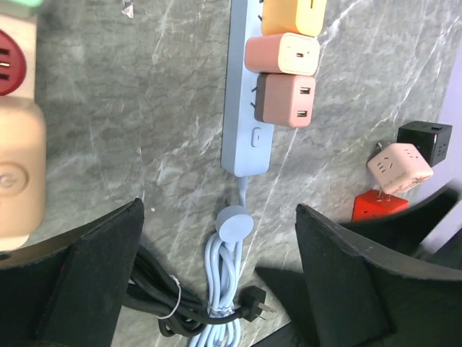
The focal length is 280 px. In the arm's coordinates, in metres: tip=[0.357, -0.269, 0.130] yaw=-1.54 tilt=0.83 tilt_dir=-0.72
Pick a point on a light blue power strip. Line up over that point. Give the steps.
Light blue power strip: pixel (247, 137)
Spot straight below the gripper: (142, 161)
Gap right in the picture ≈ 0.089 m
Gap up in the picture ≈ 0.016 m
Picture right, in the arm's axes = (cos(yaw), sin(yaw)) = (cos(-1.54), sin(-1.54)) = (0.031, -1.000)
Picture up, in the arm's axes = (-sin(yaw), cos(yaw)) = (1.000, 0.031)
Move = gap right * picture right + gap up * picture up = 0.089 * (0.031, -1.000) + 0.016 * (1.000, 0.031) = (0.019, -0.089) m
Target = tip + move = (0.357, -0.269) + (0.019, -0.089) = (0.376, -0.358) m
Length of the move = sqrt(0.019^2 + (-0.089)^2) = 0.091 m
Lined up before moving (within 0.02 m)? 0.091 >= 0.02, so no
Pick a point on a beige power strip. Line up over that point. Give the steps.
Beige power strip: pixel (23, 129)
Spot straight below the gripper: (142, 161)
Gap right in the picture ≈ -0.078 m
Gap up in the picture ≈ 0.045 m
Picture right, in the arm's axes = (cos(yaw), sin(yaw)) = (cos(-1.54), sin(-1.54)) = (0.031, -1.000)
Picture up, in the arm's axes = (-sin(yaw), cos(yaw)) = (1.000, 0.031)
Move = gap right * picture right + gap up * picture up = -0.078 * (0.031, -1.000) + 0.045 * (1.000, 0.031) = (0.043, 0.079) m
Target = tip + move = (0.357, -0.269) + (0.043, 0.079) = (0.400, -0.190) m
Length of the move = sqrt(0.043^2 + 0.079^2) = 0.090 m
Lined up before moving (within 0.02 m)? 0.090 >= 0.02, so no
